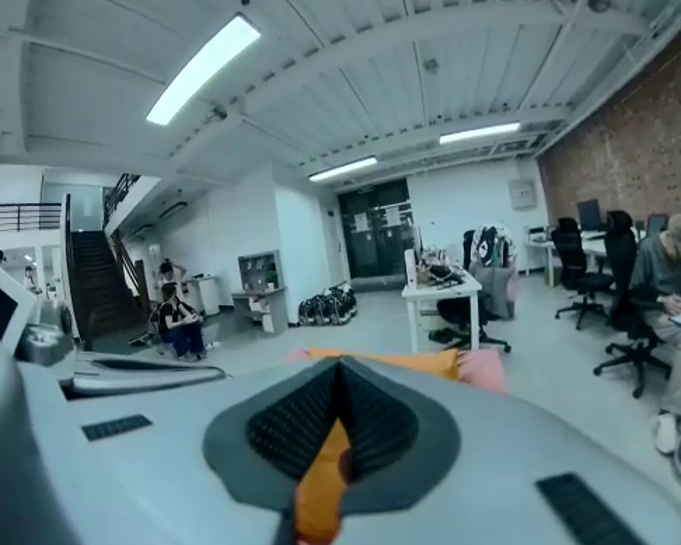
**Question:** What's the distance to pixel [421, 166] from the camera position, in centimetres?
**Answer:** 383.9

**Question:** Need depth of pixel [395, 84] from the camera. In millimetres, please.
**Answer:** 1712

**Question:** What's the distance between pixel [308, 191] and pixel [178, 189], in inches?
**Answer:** 102.6

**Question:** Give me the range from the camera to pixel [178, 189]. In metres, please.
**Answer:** 3.292

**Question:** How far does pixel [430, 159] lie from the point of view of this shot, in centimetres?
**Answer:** 373.2

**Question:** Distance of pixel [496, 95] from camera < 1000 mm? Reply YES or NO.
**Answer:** NO

